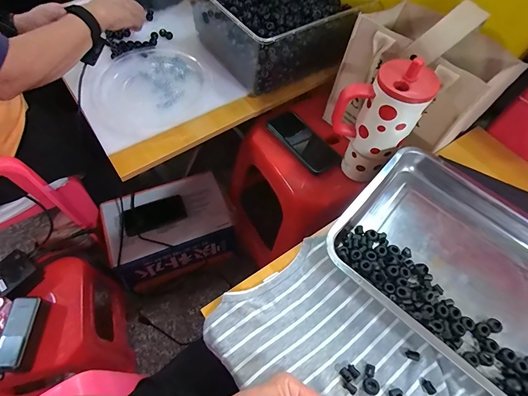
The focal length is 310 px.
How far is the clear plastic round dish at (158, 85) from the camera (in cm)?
67.1
